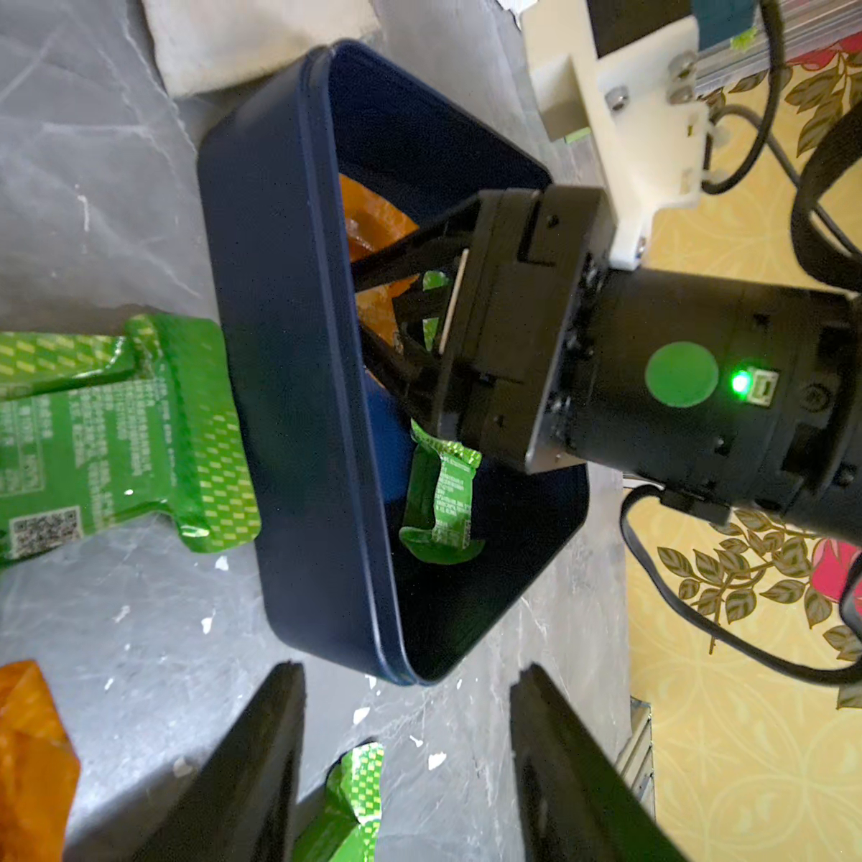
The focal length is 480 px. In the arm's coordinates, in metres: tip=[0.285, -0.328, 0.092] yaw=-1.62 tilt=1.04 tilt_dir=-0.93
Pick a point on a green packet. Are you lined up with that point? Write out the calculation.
Green packet: pixel (73, 432)
Spot straight below the gripper: (175, 616)
Gap right in the image ≈ -0.035 m
Gap up in the image ≈ 0.049 m
Image right, in the arm's axes = (cos(yaw), sin(yaw)) = (cos(-1.62), sin(-1.62)) = (-0.049, -0.999)
Image up, in the arm's axes = (-sin(yaw), cos(yaw)) = (0.999, -0.049)
Move = gap right × image right + gap up × image up = -0.035 × (-0.049, -0.999) + 0.049 × (0.999, -0.049) = (0.051, 0.033) m
Goal = tip + move = (0.285, -0.328) + (0.051, 0.033) = (0.336, -0.295) m
Length of the move = √(0.051² + 0.033²) = 0.061 m
Lined up (within 0.02 m)? 0.061 ≥ 0.02, so no
